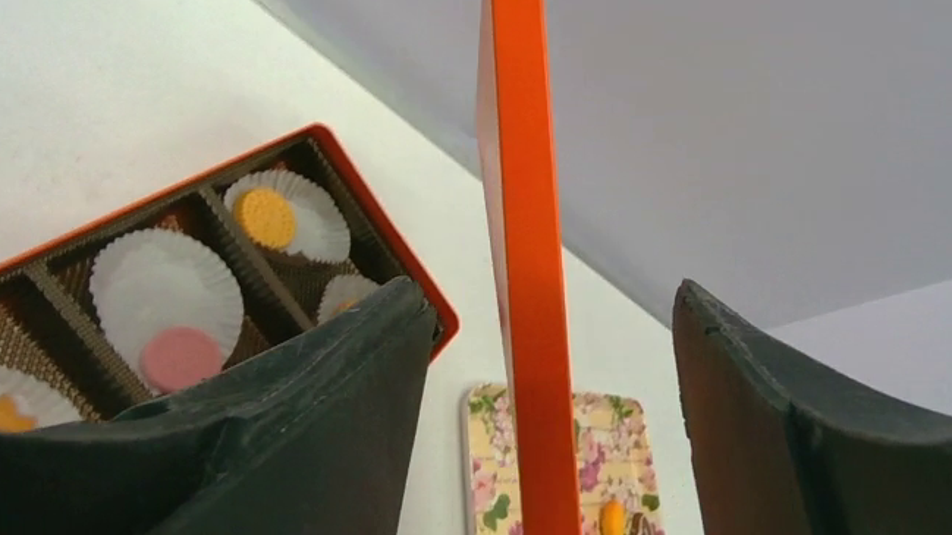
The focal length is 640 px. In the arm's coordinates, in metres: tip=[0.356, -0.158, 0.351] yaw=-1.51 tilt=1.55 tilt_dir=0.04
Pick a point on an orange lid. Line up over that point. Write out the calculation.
Orange lid: pixel (512, 93)
Where the gripper would land: (21, 497)
Error right in the image ~ -0.013 m, ignoring height (the point only appears right of the landing spot because of the viewpoint)
Error up in the image ~ 0.060 m
Image right, in the arm's axes = (cos(yaw), sin(yaw)) = (cos(-1.51), sin(-1.51)) = (0.061, -0.998)
Image up, in the arm's axes = (-sin(yaw), cos(yaw)) = (0.998, 0.061)
Move = error right * image right + error up * image up = -0.013 * (0.061, -0.998) + 0.060 * (0.998, 0.061) = (0.059, 0.017) m
Goal = tip + move = (0.356, -0.158) + (0.059, 0.017) = (0.415, -0.141) m
Length of the move = sqrt(0.059**2 + 0.017**2) = 0.061 m
Already lined up (within 0.02 m)? 0.061 >= 0.02, so no
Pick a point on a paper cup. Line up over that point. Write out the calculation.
Paper cup: pixel (321, 232)
Where the gripper would land: (21, 497)
Error right in the image ~ 0.100 m
Error up in the image ~ 0.215 m
Image right, in the arm's axes = (cos(yaw), sin(yaw)) = (cos(-1.51), sin(-1.51)) = (0.061, -0.998)
Image up, in the arm's axes = (-sin(yaw), cos(yaw)) = (0.998, 0.061)
Move = error right * image right + error up * image up = 0.100 * (0.061, -0.998) + 0.215 * (0.998, 0.061) = (0.221, -0.087) m
Goal = tip + move = (0.356, -0.158) + (0.221, -0.087) = (0.577, -0.245) m
Length of the move = sqrt(0.221**2 + (-0.087)**2) = 0.238 m
Already lined up (within 0.02 m)? 0.238 >= 0.02, so no
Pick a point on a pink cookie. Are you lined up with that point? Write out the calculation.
Pink cookie: pixel (179, 359)
Where the gripper would land: (21, 497)
Error right in the image ~ 0.038 m
Error up in the image ~ 0.084 m
Image right, in the arm's axes = (cos(yaw), sin(yaw)) = (cos(-1.51), sin(-1.51)) = (0.061, -0.998)
Image up, in the arm's axes = (-sin(yaw), cos(yaw)) = (0.998, 0.061)
Move = error right * image right + error up * image up = 0.038 * (0.061, -0.998) + 0.084 * (0.998, 0.061) = (0.086, -0.033) m
Goal = tip + move = (0.356, -0.158) + (0.086, -0.033) = (0.442, -0.191) m
Length of the move = sqrt(0.086**2 + (-0.033)**2) = 0.092 m
Lined up (within 0.02 m)? 0.092 >= 0.02, so no
